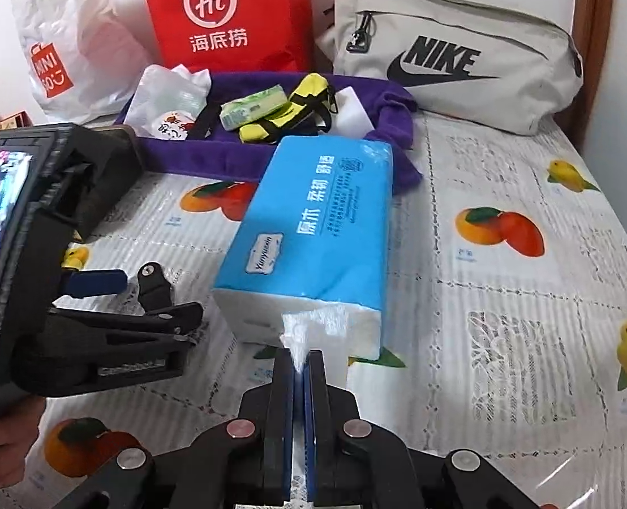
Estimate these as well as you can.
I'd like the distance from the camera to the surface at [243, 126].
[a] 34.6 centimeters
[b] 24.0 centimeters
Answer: [a] 34.6 centimeters
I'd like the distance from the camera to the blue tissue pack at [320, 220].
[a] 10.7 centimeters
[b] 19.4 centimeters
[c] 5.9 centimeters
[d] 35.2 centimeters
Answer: [b] 19.4 centimeters
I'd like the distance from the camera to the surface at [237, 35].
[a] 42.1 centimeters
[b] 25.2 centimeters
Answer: [a] 42.1 centimeters
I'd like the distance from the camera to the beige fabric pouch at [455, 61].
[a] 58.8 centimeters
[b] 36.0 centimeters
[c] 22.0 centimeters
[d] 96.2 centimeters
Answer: [b] 36.0 centimeters
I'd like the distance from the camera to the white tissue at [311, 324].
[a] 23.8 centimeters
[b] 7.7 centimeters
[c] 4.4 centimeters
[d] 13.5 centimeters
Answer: [d] 13.5 centimeters
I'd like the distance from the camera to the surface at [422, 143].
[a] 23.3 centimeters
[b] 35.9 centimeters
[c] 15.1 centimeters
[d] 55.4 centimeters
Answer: [b] 35.9 centimeters
